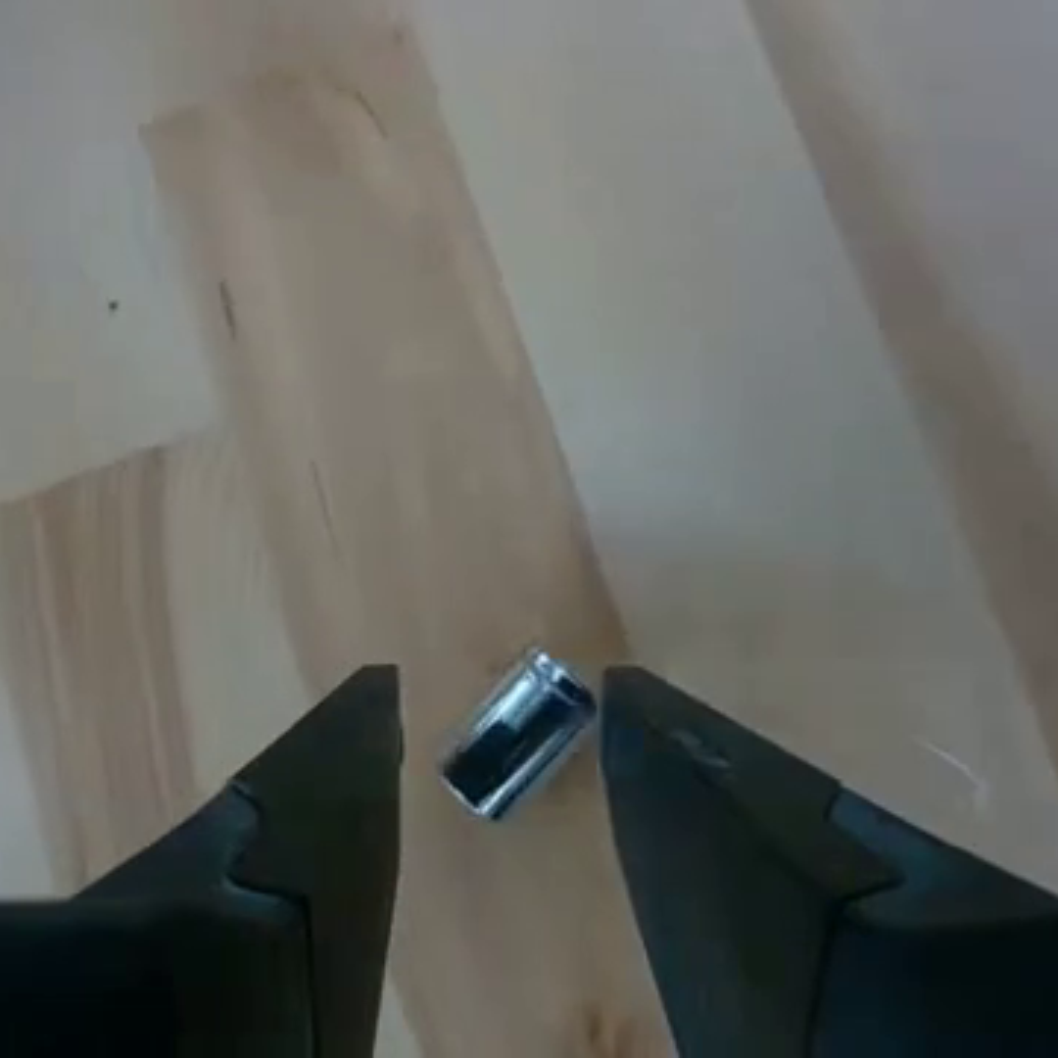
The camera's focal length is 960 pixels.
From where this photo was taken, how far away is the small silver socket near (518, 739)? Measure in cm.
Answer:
11.7 centimetres
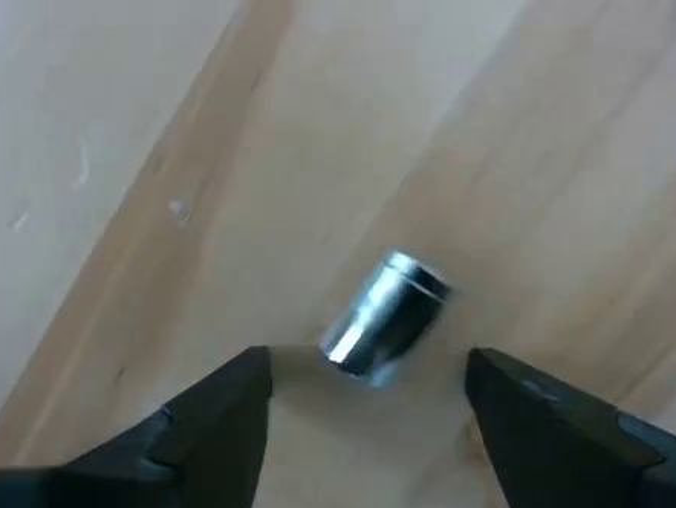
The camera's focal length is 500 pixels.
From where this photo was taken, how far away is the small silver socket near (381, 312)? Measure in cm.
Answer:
10.0 centimetres
